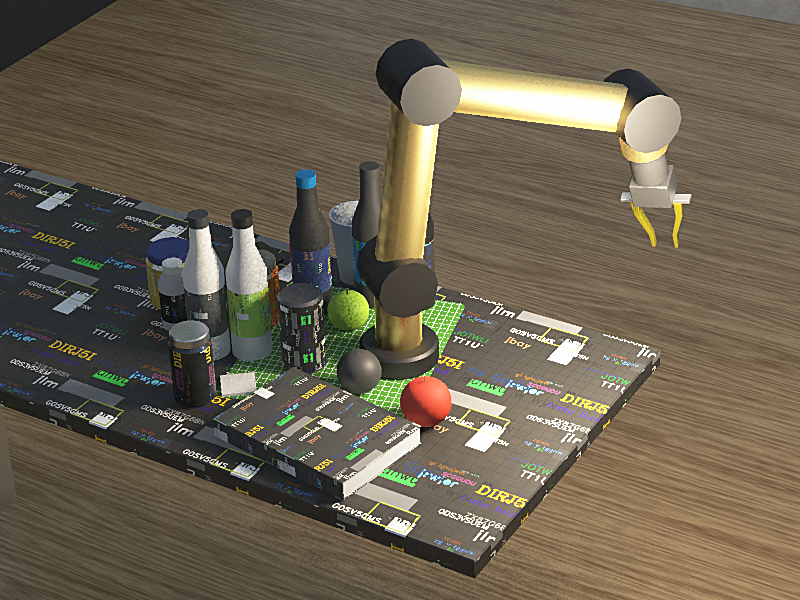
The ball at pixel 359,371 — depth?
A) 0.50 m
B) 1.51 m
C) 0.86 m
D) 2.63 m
D
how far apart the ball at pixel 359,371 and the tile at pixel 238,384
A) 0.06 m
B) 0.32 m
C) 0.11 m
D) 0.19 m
D
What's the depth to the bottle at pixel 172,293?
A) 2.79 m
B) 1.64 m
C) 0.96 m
A
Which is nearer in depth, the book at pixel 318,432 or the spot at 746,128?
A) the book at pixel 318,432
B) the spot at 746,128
A
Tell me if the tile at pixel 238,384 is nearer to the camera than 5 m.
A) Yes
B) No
A
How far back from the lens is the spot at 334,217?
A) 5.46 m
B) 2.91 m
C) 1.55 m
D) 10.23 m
B
